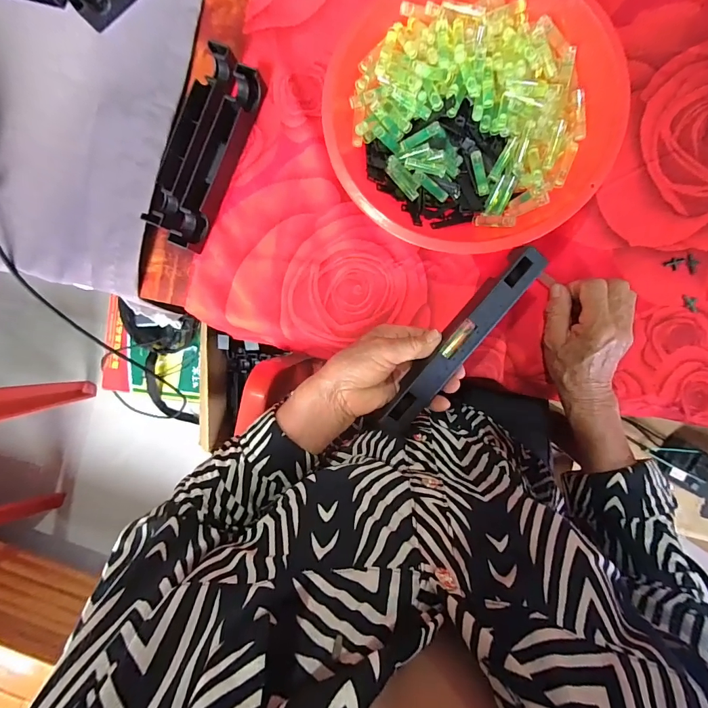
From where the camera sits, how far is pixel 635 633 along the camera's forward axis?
0.686 ft

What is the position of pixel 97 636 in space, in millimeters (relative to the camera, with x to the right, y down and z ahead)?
(-150, 165, 236)

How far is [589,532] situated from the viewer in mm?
361

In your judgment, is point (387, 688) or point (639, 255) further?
point (639, 255)

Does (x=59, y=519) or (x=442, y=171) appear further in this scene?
(x=59, y=519)

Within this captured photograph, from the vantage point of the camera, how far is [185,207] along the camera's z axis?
1.302 feet

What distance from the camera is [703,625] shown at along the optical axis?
0.274m

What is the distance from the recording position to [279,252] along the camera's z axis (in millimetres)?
414

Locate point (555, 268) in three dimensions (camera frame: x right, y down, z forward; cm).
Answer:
(21.3, -9.0, 38.6)

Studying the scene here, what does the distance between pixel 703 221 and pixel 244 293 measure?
48.2 cm

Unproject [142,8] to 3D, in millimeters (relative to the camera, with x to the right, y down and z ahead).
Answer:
(-237, -390, 428)

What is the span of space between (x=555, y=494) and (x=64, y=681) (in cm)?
43.3

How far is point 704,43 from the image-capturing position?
0.350 m

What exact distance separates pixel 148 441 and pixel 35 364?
1.432ft

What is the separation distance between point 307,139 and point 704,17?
41.0 cm

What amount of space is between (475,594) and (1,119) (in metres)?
0.677

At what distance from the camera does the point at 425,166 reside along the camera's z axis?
0.364 metres

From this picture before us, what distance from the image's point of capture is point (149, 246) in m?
0.431

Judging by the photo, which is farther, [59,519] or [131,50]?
[59,519]

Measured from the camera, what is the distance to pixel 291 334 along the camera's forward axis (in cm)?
41.9

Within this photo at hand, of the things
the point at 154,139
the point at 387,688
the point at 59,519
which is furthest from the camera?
the point at 59,519

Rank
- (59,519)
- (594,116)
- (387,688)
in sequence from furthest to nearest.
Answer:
(59,519), (594,116), (387,688)

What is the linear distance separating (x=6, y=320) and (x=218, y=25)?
117.4cm
